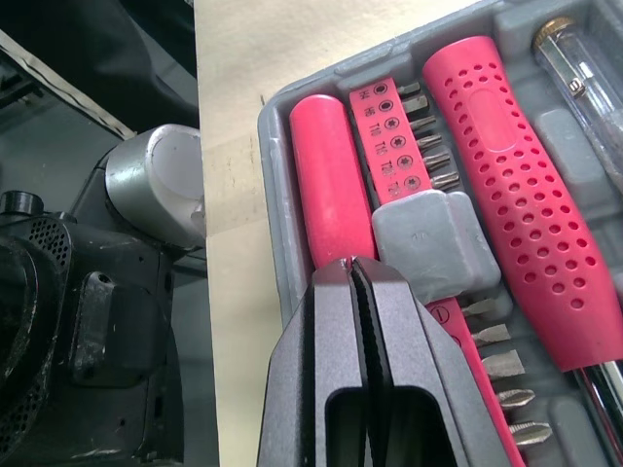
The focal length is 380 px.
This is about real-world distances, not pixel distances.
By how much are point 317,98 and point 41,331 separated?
158 mm

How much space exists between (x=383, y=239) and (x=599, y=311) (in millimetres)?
52

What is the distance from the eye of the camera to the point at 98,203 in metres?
0.260

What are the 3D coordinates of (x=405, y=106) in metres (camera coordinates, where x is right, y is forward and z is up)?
(0.030, 0.126, 0.042)

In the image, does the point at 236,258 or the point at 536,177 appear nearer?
the point at 536,177

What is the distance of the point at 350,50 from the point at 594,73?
92 mm

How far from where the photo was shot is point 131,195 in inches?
10.21

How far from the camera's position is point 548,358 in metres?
0.093

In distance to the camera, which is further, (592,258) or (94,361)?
(94,361)

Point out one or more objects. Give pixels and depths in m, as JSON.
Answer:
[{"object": "smooth pink handle", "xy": [331, 186], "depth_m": 0.117}]

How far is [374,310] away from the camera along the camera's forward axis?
0.069 metres

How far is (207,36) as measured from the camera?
0.203 m

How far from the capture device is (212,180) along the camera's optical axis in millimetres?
167

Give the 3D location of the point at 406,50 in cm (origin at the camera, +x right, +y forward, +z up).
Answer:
(3.1, 12.7, 6.1)

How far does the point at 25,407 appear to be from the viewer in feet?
0.543

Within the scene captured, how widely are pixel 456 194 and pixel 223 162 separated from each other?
0.102 meters

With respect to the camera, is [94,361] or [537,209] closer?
[537,209]

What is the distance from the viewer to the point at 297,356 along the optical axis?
6.4 cm
